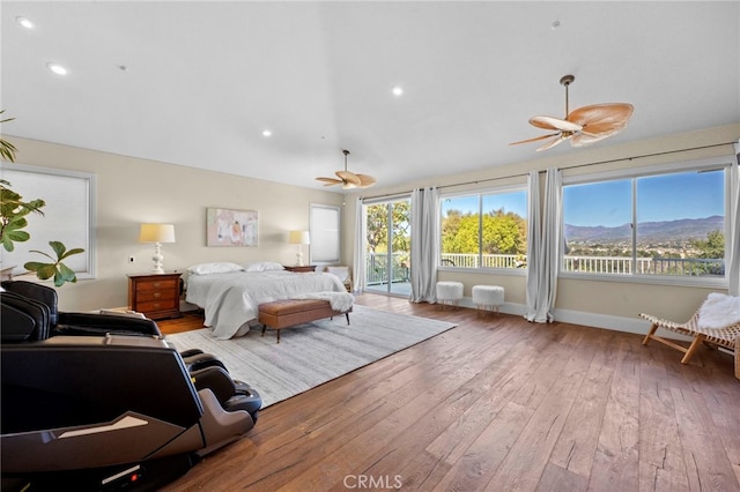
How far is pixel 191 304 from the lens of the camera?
5059 millimetres

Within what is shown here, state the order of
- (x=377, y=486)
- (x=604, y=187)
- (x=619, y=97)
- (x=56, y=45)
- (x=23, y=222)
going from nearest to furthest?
(x=23, y=222)
(x=377, y=486)
(x=56, y=45)
(x=619, y=97)
(x=604, y=187)

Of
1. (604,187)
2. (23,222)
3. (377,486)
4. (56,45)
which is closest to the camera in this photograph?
(23,222)

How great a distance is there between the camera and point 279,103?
138 inches

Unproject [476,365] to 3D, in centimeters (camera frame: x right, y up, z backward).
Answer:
(108, -120, -286)

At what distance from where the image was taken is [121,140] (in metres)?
4.18

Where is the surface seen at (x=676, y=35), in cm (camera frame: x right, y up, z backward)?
(253, 174, -234)

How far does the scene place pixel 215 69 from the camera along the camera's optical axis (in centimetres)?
291

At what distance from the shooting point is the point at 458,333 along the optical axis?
3912 millimetres

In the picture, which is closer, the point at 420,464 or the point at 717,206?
the point at 420,464

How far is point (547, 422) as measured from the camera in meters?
1.95

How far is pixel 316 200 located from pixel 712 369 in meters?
6.93

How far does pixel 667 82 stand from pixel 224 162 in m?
6.11

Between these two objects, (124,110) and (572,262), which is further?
(572,262)

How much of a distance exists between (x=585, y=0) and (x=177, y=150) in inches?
212

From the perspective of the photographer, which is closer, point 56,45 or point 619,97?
point 56,45

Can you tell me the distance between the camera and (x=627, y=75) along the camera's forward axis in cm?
279

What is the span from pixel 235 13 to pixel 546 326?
5.25 meters

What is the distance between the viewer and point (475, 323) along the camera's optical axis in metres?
4.38

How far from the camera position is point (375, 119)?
3.86 metres

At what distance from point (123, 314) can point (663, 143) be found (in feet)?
19.9

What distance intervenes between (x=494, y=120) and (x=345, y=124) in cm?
200

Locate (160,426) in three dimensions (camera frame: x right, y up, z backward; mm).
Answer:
(-998, -861, -1354)
